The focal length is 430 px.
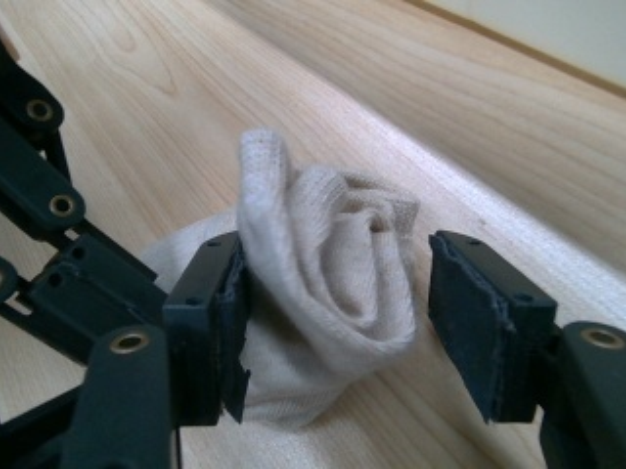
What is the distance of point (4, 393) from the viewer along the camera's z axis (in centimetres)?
15.0

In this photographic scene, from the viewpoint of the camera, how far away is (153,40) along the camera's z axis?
0.208m

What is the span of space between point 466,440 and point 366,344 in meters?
0.048

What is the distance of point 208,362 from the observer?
62 millimetres

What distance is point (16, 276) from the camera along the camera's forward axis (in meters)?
0.084

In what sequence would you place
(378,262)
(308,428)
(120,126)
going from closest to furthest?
(378,262), (308,428), (120,126)

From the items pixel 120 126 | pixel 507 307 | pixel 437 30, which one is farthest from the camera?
pixel 120 126

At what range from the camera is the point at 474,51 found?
0.144 metres

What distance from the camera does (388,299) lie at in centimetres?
8.3

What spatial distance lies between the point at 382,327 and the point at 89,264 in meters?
0.066

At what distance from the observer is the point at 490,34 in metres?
0.141

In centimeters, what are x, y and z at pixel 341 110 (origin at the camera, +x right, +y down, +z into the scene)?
(1.0, -4.4, 15.2)

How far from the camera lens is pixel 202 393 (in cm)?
6.3

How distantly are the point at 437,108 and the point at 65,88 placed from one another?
0.617 feet

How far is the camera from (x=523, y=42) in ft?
0.433

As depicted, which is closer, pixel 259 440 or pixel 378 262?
pixel 378 262

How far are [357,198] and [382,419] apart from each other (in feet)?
0.191

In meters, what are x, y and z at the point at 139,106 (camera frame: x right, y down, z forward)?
(-0.078, -0.058, 0.190)

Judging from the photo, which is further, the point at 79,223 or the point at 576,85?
the point at 576,85

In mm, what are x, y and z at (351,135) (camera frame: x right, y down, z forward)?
(13, -34, 147)

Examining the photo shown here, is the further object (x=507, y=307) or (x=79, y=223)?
(x=79, y=223)

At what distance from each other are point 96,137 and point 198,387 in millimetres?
167

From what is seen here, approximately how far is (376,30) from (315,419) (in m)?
0.139
